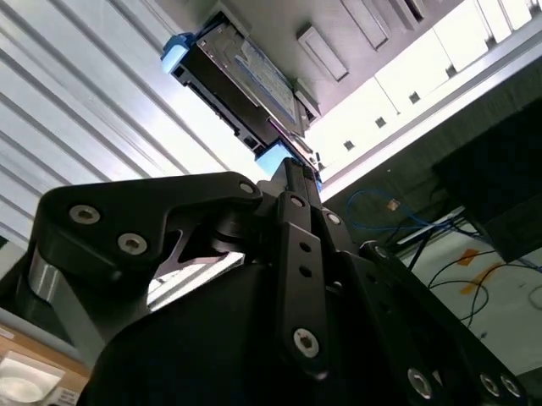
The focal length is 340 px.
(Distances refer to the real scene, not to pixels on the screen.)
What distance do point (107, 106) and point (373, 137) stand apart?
28.0cm

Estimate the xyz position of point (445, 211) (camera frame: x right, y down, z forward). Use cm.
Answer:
(71.9, 4.0, 137.1)

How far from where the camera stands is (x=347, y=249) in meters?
0.111

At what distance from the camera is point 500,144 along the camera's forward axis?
3.718 ft

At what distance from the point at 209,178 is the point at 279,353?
0.063m

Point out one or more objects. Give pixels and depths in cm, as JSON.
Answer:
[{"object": "disk", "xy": [243, 74], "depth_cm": 19.8}]

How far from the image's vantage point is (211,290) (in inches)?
3.00

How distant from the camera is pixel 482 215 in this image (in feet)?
3.260

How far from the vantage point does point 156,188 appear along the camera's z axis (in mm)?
94

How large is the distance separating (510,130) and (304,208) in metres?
1.325

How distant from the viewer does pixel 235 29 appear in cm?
26.6

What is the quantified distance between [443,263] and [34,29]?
4.852 ft

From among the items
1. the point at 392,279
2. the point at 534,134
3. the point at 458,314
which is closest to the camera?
the point at 392,279

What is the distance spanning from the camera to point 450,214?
1105 mm

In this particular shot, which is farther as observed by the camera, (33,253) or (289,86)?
(289,86)

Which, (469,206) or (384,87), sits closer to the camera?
(384,87)

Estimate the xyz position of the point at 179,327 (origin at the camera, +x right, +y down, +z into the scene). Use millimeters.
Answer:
(-18, 25, 65)

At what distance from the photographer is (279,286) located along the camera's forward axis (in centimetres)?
7.8
